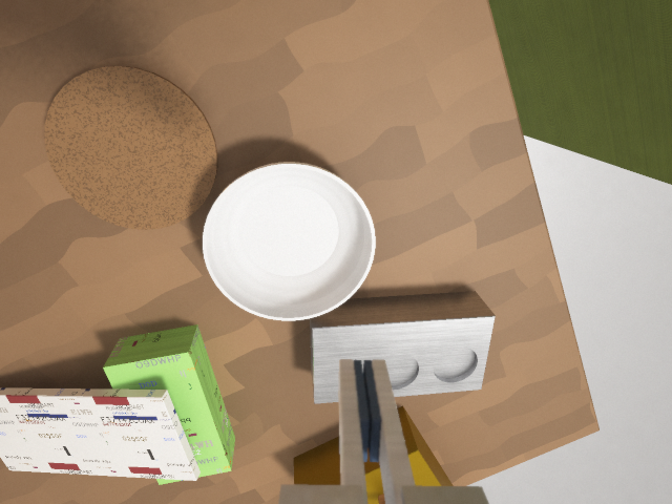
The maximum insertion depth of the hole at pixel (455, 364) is 0.5 centimeters.
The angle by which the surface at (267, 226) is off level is 0 deg.
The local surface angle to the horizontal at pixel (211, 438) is 0 deg.
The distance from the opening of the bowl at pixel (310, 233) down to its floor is 2.5 centimeters.
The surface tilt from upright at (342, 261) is 53 deg.
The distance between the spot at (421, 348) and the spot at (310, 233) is 11.1 centimeters.
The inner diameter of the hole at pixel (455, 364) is 3.3 centimeters.
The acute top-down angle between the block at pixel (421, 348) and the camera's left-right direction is 0 deg.
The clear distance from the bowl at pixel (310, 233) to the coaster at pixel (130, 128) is 1.4 centimeters.
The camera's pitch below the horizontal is 64 deg.
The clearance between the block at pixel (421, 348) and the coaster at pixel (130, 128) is 10.1 centimeters.
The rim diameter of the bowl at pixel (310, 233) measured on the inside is 9.9 centimeters.
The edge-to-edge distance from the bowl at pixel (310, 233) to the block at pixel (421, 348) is 0.6 centimeters.
